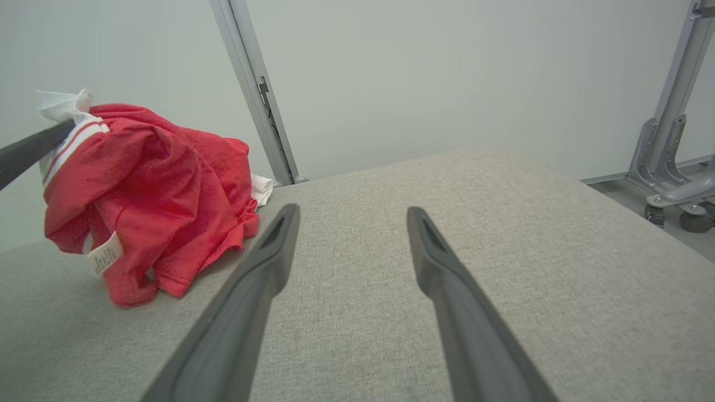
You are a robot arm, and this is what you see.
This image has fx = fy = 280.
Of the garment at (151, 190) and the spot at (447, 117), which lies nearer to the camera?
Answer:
The garment at (151, 190).
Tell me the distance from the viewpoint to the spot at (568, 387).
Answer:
14.3 centimetres.
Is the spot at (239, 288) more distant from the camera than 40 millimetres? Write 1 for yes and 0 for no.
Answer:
1
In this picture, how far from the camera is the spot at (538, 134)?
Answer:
71.5 centimetres.
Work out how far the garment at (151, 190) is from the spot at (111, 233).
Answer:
4.6 centimetres.
